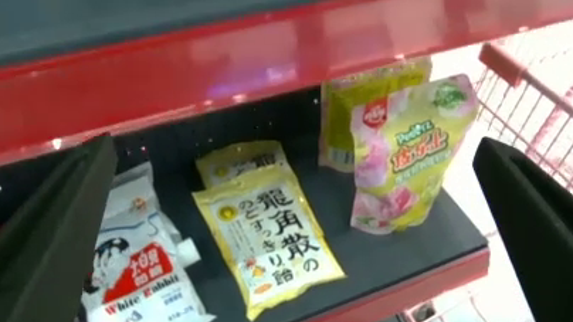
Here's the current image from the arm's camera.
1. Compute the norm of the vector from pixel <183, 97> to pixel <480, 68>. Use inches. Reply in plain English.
Around 20.4 inches, point to point.
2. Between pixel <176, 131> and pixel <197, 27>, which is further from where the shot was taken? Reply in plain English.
I think pixel <176, 131>.
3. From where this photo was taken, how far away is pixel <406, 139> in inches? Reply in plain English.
Somewhere near 21.7 inches.
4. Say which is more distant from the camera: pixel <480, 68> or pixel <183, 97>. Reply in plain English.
That's pixel <480, 68>.
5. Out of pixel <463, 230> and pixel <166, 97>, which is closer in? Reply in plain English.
Closer: pixel <166, 97>
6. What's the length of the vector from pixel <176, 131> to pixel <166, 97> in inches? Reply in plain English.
~17.1 inches
